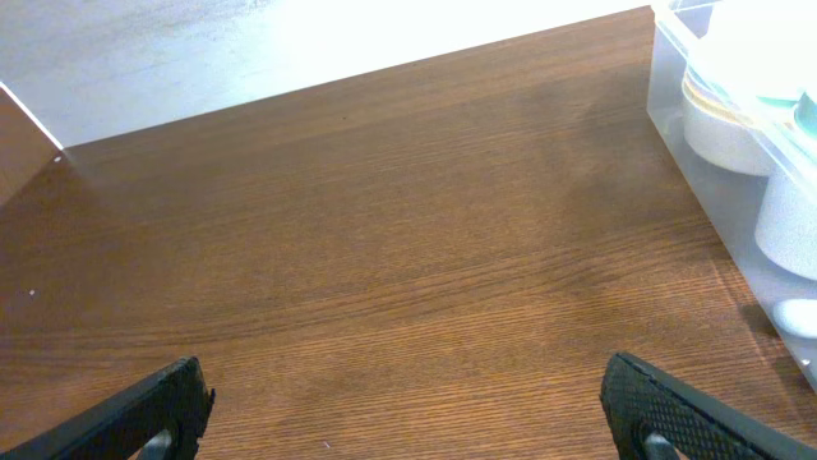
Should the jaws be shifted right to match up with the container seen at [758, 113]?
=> Yes
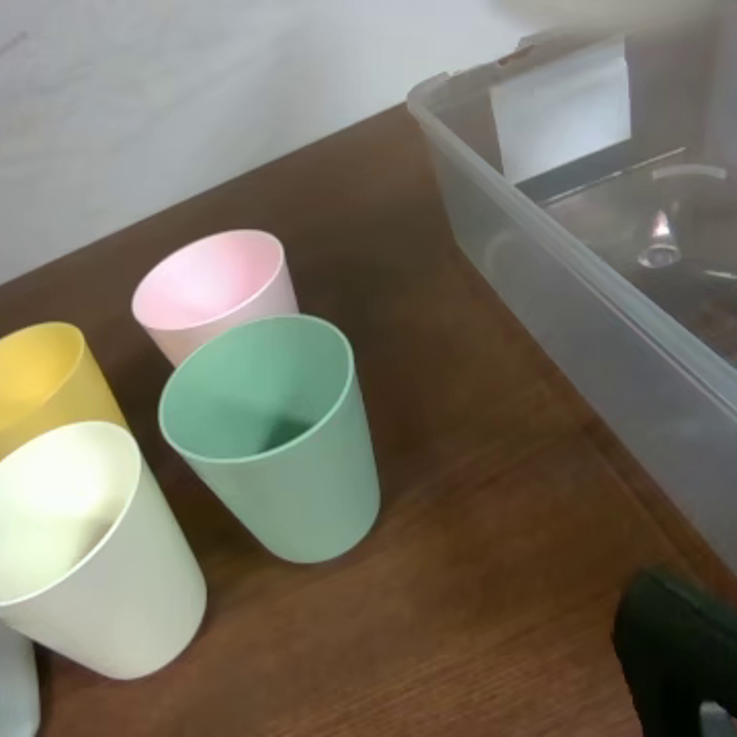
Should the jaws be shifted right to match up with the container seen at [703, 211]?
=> Yes
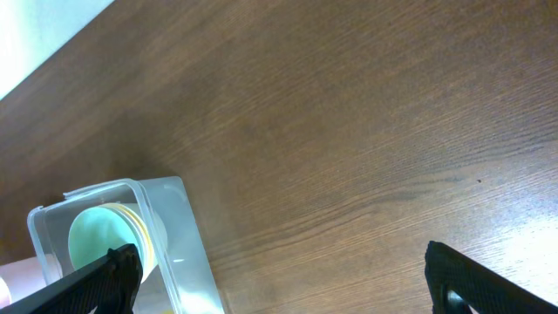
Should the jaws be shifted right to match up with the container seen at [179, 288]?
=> No
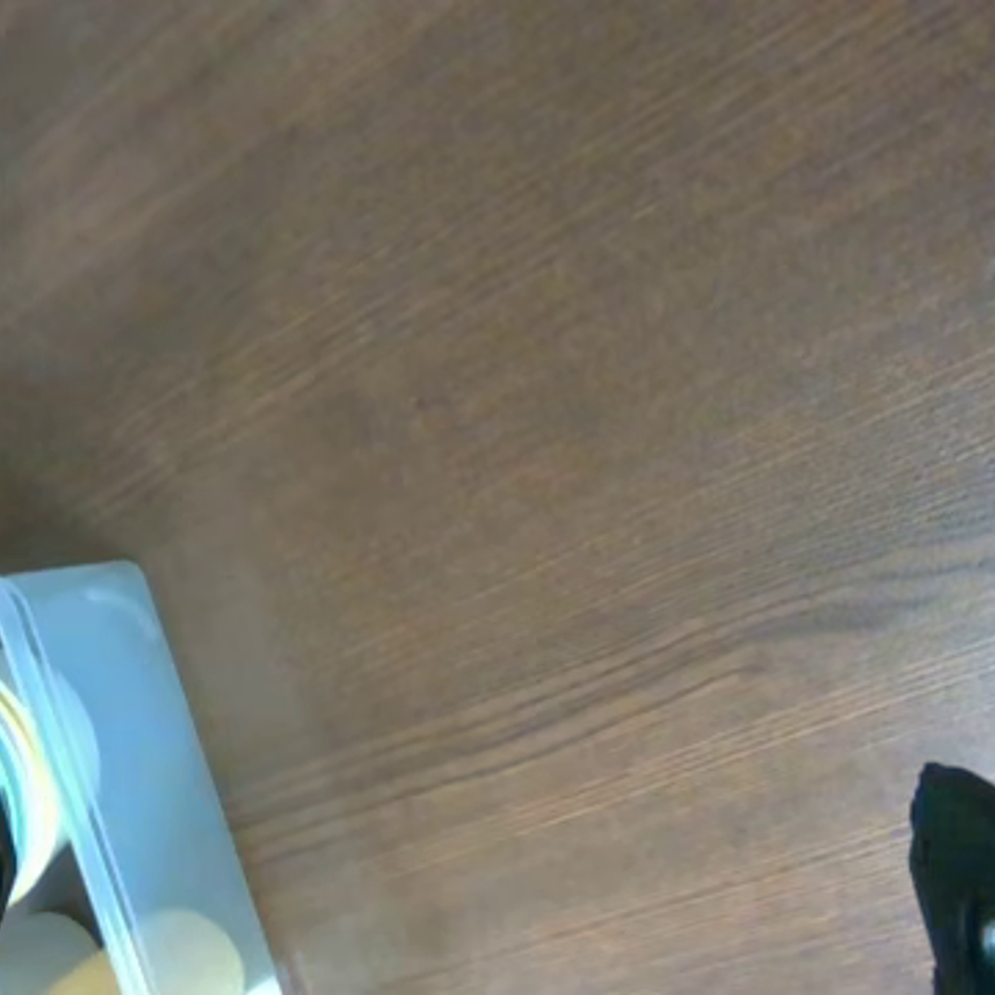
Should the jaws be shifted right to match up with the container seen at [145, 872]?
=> No
